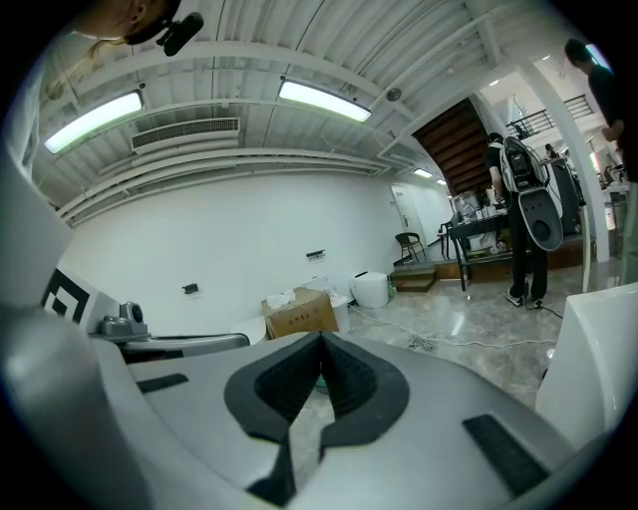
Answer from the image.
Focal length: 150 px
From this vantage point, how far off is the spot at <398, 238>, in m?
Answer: Looks like 3.128 m.
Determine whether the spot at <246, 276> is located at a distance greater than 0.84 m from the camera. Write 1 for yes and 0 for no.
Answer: 1
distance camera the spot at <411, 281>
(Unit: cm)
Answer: The camera is 242.7 cm from the spot at <411, 281>.
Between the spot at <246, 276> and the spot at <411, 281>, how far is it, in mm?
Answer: roughly 2648 mm
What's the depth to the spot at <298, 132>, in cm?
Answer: Roughly 190.3 cm from the viewpoint.
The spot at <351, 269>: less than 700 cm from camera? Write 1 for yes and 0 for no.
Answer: 1
